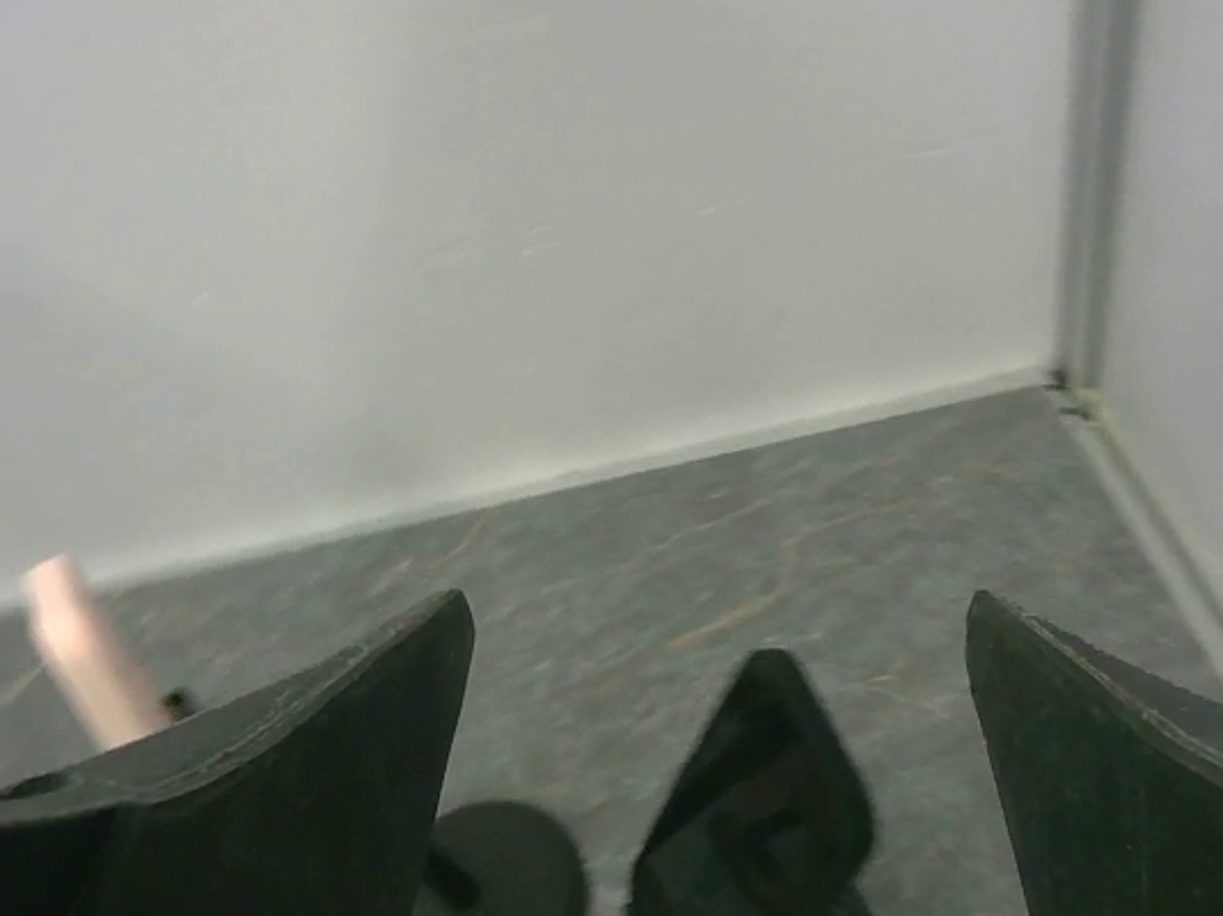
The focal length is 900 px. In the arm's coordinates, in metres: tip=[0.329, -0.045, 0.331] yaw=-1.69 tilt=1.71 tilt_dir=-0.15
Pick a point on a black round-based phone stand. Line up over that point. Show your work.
Black round-based phone stand: pixel (500, 901)
Going straight down, the gripper lands: below the image
Offset right in the image ~ -0.172 m
Offset up in the image ~ 0.097 m
Image right, in the arm's axes = (cos(yaw), sin(yaw)) = (cos(-1.69), sin(-1.69)) = (-0.119, -0.993)
Image up, in the arm's axes = (-sin(yaw), cos(yaw)) = (0.993, -0.119)
Move = offset right * image right + offset up * image up = -0.172 * (-0.119, -0.993) + 0.097 * (0.993, -0.119) = (0.117, 0.159) m
Goal = tip + move = (0.329, -0.045) + (0.117, 0.159) = (0.446, 0.114) m
Length of the move = sqrt(0.117**2 + 0.159**2) = 0.197 m
Lined up to begin with (within 0.02 m)? 0.197 >= 0.02, so no
